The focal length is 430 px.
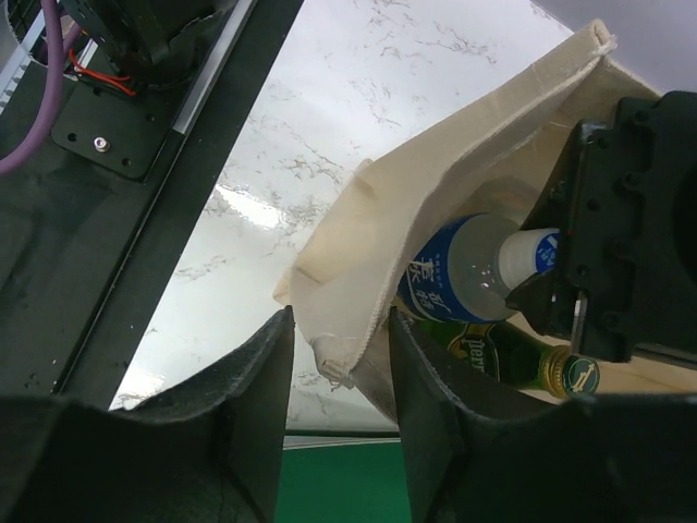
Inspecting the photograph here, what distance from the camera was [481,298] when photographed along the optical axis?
8.19 inches

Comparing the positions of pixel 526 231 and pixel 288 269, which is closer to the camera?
pixel 526 231

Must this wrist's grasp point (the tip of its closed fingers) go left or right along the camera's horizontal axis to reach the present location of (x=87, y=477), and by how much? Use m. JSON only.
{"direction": "left", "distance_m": 0.020}

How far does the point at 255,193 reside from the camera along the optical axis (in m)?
0.362

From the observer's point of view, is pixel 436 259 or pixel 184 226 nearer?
pixel 436 259

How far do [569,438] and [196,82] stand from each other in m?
0.381

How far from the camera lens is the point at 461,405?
0.070 metres

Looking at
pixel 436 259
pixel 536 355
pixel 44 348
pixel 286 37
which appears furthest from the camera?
pixel 286 37

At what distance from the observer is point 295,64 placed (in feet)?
1.242

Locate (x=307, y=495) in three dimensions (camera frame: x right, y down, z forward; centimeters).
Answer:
(-2.9, 17.4, 31.6)

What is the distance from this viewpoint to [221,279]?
35.1cm

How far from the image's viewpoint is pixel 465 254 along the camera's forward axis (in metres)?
0.209

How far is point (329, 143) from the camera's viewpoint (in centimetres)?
38.4

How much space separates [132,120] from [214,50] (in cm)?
9.3

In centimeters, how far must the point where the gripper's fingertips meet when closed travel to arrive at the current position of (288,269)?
22.1

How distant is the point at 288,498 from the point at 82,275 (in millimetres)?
226

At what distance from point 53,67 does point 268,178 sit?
0.172 metres

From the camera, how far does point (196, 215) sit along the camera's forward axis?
13.79 inches

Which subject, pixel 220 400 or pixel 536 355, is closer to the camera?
pixel 220 400

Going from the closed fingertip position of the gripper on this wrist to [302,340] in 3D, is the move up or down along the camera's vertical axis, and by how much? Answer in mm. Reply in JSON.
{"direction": "down", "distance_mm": 46}

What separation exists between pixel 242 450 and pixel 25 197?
33.0cm

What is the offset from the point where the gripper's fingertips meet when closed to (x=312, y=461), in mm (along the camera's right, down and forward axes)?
(-24, 129, 171)

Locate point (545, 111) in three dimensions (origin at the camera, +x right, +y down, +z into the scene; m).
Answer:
(0.065, -0.050, 0.139)

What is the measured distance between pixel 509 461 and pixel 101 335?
34.7 cm

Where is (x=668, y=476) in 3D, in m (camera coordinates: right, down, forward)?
(0.023, 0.015, 0.030)

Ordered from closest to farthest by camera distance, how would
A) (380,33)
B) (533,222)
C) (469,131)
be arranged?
(469,131) < (533,222) < (380,33)

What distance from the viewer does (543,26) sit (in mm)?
461
